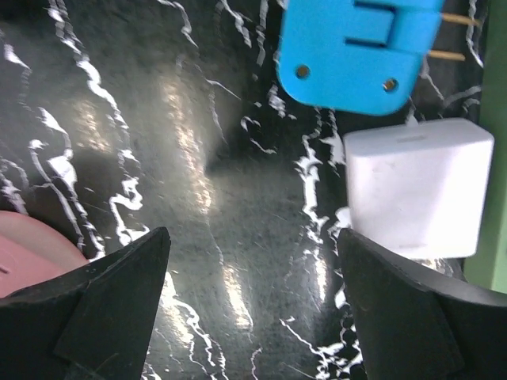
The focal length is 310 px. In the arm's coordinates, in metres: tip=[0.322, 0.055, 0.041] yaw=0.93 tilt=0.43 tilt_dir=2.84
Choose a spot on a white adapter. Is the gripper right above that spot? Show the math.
White adapter: pixel (416, 186)
Going straight down, the gripper lands at: (261, 202)
Error right in the picture ≈ 0.070 m
Error up in the picture ≈ 0.028 m
Picture right, in the arm's axes = (cos(yaw), sin(yaw)) = (cos(0.93), sin(0.93)) = (0.598, 0.802)
Picture up, in the arm's axes = (-sin(yaw), cos(yaw)) = (-0.802, 0.598)
Move = error right × picture right + error up × picture up = 0.070 × (0.598, 0.802) + 0.028 × (-0.802, 0.598) = (0.019, 0.073) m
Goal = tip + move = (0.322, 0.055) + (0.019, 0.073) = (0.341, 0.128) m
Distance to move = √(0.019² + 0.073²) = 0.075 m
Lined up (within 0.02 m)? 0.075 ≥ 0.02, so no
